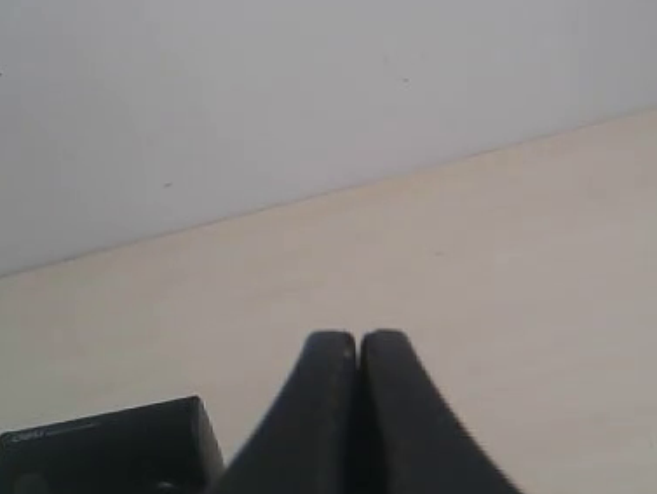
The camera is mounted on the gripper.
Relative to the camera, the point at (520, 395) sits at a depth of 0.44 meters.
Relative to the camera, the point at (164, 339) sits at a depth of 0.58 meters.
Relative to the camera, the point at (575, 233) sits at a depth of 0.56 meters.
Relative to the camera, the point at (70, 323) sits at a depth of 0.63 meters.
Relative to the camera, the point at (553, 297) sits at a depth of 0.51 meters.
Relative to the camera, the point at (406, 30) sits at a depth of 0.64 meters.
